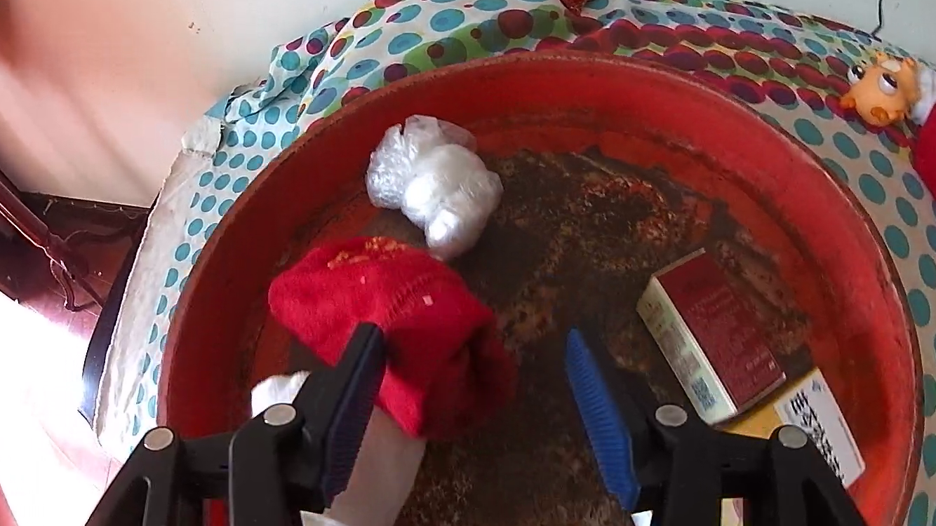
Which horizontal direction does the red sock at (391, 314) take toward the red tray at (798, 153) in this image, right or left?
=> right
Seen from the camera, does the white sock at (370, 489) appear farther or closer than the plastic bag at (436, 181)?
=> closer
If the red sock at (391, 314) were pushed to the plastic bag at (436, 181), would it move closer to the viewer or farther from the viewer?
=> farther
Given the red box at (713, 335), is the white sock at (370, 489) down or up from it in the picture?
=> down
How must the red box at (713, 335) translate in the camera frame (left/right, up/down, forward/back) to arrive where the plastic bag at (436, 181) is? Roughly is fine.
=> left 100mm / up 57mm / forward 46mm
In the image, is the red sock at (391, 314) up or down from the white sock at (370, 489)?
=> up
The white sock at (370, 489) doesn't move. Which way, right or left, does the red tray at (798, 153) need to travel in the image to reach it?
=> left
